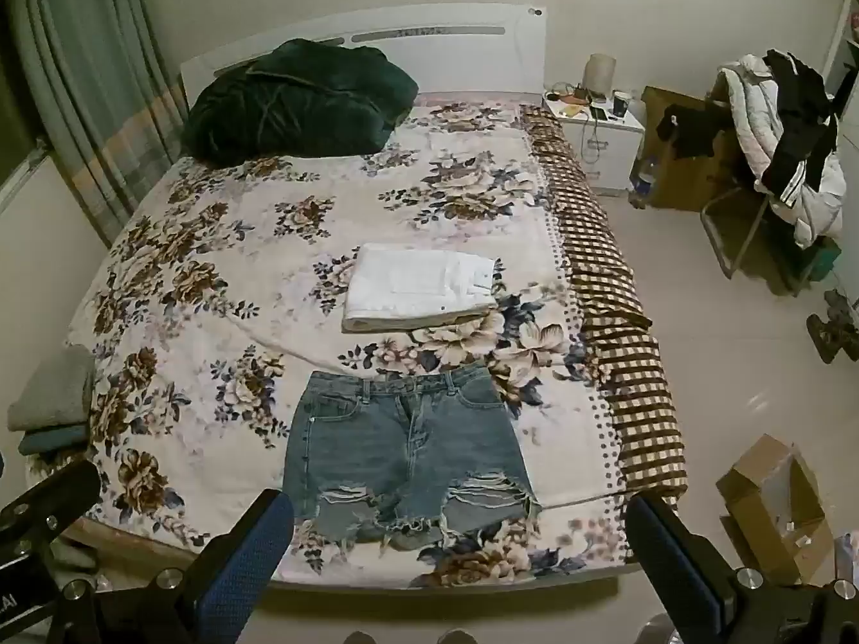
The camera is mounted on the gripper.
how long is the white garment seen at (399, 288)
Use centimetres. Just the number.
32.2
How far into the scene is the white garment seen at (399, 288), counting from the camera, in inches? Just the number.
33.8
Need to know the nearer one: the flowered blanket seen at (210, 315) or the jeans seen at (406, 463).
jeans
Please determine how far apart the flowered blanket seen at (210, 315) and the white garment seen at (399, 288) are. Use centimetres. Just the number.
50.8
